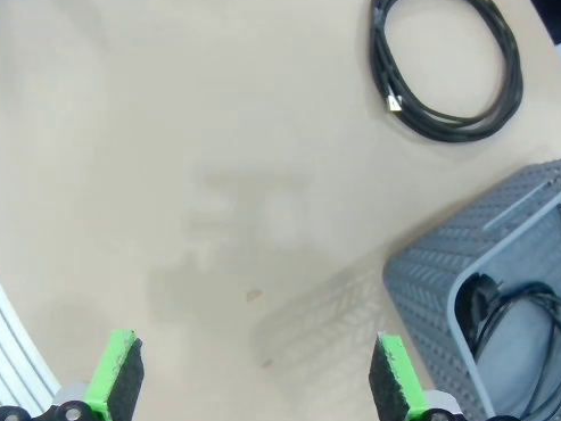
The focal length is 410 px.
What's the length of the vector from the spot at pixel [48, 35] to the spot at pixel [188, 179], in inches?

7.2 inches

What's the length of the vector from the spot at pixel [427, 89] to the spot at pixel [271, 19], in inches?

5.8 inches

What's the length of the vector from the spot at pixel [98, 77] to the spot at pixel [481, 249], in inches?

12.1 inches

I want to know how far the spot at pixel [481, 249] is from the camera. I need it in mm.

225 millimetres

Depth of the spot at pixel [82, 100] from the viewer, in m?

0.302 metres

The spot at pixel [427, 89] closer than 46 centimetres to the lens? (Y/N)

Y

